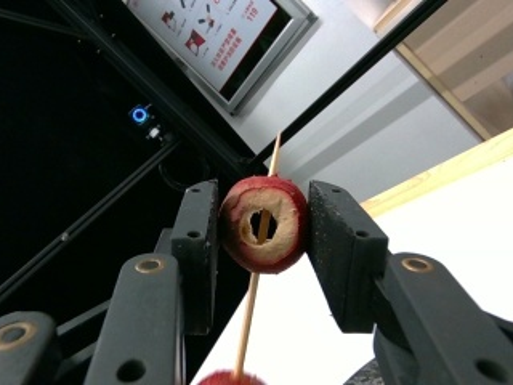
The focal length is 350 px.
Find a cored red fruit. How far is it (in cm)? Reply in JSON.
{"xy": [262, 193], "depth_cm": 10.7}
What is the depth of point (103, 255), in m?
1.28
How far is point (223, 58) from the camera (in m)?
1.70
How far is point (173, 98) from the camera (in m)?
1.52
